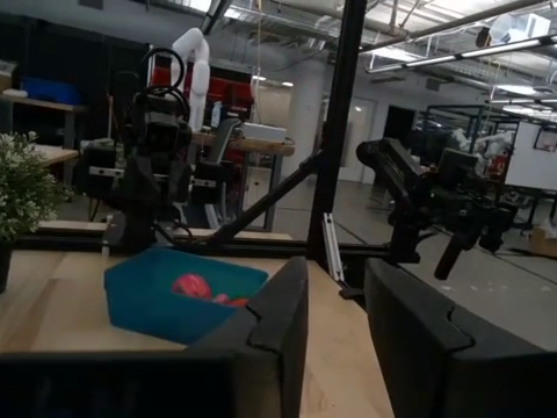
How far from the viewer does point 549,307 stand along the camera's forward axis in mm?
2894

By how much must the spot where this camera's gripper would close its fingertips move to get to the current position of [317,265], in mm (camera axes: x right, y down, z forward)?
(69, 102, 706)

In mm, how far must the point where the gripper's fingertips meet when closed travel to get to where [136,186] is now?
459

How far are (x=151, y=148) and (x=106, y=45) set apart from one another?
16.174 ft

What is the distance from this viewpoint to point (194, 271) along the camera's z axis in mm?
579

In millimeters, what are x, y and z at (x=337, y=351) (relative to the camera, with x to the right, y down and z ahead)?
(78, 187, 489)

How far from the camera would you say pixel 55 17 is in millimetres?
4666

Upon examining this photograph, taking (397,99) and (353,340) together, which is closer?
(353,340)

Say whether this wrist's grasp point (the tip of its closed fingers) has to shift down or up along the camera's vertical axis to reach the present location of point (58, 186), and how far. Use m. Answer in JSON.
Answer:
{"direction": "up", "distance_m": 0.051}

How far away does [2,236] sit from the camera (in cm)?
46.0

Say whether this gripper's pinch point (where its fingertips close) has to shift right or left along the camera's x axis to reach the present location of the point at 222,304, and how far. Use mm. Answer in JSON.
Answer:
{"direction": "left", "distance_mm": 83}

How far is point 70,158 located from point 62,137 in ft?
7.751

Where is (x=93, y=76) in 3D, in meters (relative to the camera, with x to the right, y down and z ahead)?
(-2.215, -1.596, 4.643)

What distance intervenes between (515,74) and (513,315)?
3734 mm

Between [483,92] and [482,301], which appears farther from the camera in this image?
[483,92]

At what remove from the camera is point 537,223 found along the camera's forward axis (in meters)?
4.520

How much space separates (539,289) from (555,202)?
6.175 ft

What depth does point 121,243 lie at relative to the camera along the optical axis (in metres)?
0.716

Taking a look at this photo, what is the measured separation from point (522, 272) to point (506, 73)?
2801mm

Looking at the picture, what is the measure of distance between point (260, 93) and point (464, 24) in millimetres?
2573

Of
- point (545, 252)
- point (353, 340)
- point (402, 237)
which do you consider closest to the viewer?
point (353, 340)

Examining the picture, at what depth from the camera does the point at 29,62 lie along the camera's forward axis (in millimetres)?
4474

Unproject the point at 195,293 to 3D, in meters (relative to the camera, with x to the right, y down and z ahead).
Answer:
(-0.114, 0.116, 0.525)

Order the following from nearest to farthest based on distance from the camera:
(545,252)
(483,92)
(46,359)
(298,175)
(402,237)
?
1. (46,359)
2. (298,175)
3. (402,237)
4. (545,252)
5. (483,92)

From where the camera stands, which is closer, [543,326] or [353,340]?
[353,340]

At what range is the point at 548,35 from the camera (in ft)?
11.360

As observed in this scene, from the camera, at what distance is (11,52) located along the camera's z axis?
14.516 feet
